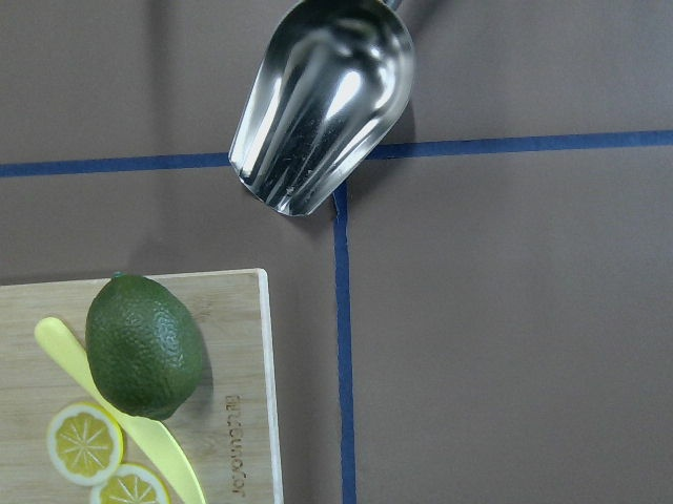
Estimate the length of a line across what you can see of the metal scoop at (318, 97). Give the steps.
Actual size ≈ 9.3 cm
Edges: (258, 74), (390, 126)
Size in the image = √((390 - 258)² + (126 - 74)²) = 142 px
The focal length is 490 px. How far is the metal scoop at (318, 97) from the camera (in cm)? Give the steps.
Distance from the camera = focal length × actual size / size in the image = 490 × 9.3 / 142 = 32.1 cm
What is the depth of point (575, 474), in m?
0.335
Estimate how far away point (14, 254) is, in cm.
36.7
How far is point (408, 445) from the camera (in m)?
0.344
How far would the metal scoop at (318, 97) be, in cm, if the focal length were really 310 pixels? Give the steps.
Distance from the camera = focal length × actual size / size in the image = 310 × 9.3 / 142 = 20.3 cm
